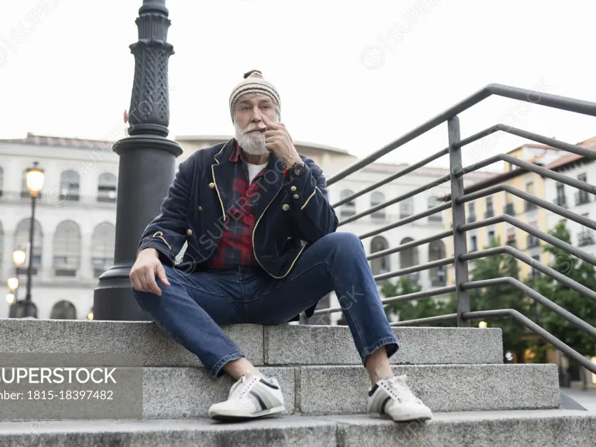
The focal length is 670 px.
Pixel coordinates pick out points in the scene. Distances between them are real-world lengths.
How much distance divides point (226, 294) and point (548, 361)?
139ft

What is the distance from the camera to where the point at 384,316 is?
8.57 ft

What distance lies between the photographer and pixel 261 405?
241cm

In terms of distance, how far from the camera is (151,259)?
8.70ft

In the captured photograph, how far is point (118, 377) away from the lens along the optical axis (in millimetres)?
2513

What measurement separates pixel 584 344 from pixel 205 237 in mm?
32194

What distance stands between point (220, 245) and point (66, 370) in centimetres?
81

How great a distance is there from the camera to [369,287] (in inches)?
104

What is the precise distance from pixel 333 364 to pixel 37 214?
153ft

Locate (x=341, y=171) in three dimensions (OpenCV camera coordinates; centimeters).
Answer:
(36, -42, 550)

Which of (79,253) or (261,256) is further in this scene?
(79,253)

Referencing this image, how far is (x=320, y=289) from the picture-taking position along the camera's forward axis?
284 cm

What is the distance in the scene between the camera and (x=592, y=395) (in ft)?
98.5

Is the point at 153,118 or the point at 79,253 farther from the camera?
the point at 79,253

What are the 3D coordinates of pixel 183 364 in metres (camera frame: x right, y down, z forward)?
(-0.47, 0.57, 2.74)

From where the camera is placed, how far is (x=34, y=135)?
4835 cm

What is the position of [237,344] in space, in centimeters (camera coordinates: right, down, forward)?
(-26, 51, 283)

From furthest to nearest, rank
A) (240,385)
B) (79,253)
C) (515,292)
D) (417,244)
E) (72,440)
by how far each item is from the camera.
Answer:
(79,253)
(515,292)
(417,244)
(240,385)
(72,440)

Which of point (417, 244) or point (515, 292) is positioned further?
point (515, 292)

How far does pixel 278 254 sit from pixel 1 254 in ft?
150

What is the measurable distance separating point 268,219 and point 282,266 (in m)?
0.21

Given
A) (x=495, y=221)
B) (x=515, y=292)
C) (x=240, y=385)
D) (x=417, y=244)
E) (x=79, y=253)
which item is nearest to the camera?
(x=240, y=385)

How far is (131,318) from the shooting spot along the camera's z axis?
160 inches
